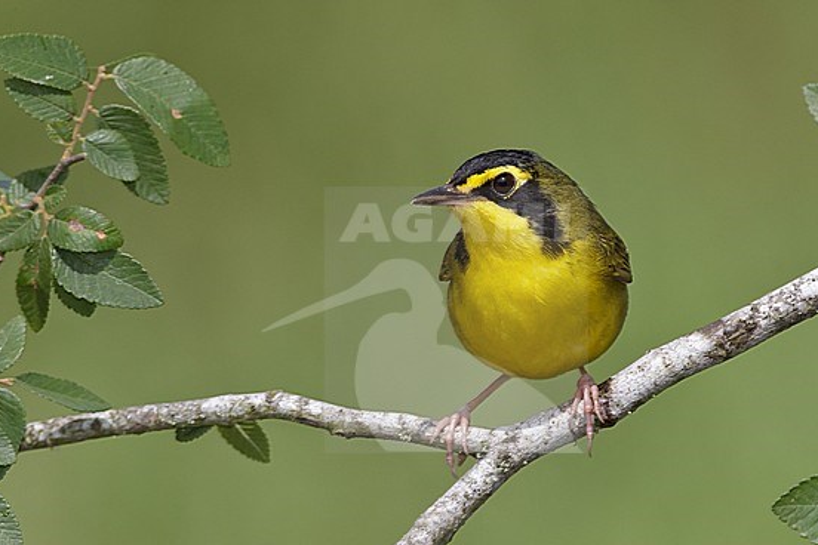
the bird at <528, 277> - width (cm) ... 5
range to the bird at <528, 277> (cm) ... 58
